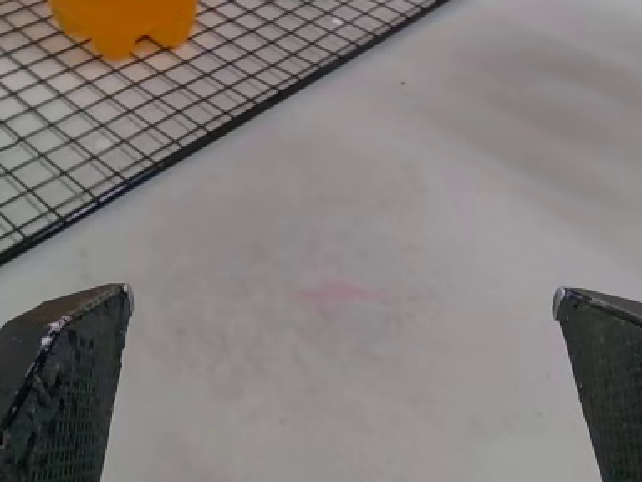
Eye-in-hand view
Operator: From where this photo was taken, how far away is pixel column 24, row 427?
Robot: 6.4 cm
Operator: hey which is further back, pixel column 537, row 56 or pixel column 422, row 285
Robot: pixel column 537, row 56
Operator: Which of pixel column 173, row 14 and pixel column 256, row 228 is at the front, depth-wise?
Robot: pixel column 256, row 228
